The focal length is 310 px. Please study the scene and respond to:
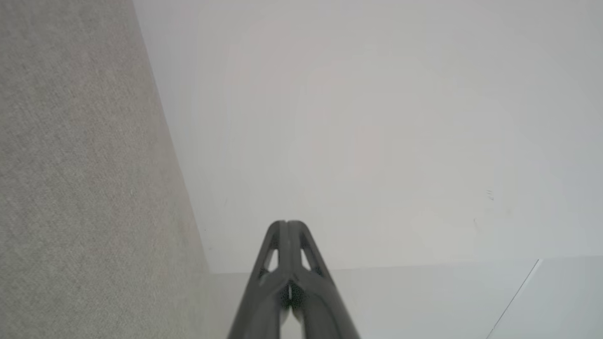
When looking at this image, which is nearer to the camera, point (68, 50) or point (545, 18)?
point (68, 50)

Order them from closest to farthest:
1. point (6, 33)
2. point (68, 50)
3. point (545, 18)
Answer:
point (6, 33), point (68, 50), point (545, 18)

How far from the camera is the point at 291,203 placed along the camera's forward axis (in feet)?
2.380

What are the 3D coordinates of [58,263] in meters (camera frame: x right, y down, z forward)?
(-0.153, 0.059, 0.185)

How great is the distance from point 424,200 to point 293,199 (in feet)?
0.956

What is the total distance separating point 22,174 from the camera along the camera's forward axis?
0.536 ft

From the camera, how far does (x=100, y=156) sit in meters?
0.237

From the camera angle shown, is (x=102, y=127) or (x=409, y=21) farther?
(x=409, y=21)

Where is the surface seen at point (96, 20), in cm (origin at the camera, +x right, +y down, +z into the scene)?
(-16.8, -12.3, 25.0)

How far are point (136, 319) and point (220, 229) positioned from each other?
19.49 inches

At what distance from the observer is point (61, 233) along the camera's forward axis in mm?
190

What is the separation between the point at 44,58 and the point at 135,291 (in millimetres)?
205

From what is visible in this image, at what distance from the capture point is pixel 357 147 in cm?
64.0

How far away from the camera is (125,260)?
262 millimetres

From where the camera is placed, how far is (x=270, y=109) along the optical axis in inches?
23.70

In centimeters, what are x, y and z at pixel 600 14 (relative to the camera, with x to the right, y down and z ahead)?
(46.3, -24.1, 48.2)

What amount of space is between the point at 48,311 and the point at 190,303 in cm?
27.5

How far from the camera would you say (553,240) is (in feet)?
2.488

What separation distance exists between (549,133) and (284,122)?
0.500m

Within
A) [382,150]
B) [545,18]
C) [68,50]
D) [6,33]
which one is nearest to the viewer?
[6,33]

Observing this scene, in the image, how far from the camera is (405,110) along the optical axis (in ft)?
1.917

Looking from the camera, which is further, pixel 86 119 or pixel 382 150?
pixel 382 150

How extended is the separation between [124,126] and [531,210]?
2.663ft
